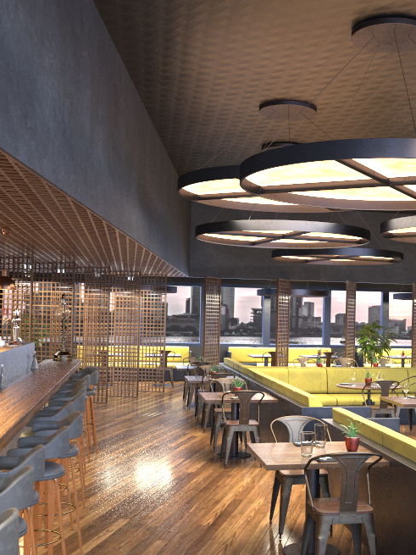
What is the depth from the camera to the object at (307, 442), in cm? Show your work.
Opposite edges: (307, 431), (305, 457)
Real size parallel to the image plane ~ 19.3 cm
Apparent size = sqrt((307 - 305)**2 + (457 - 431)**2) = 26 px
Focal length ~ 750 px
Depth = focal length * real size / apparent size = 750 * 19.3 / 26 = 556.7 cm
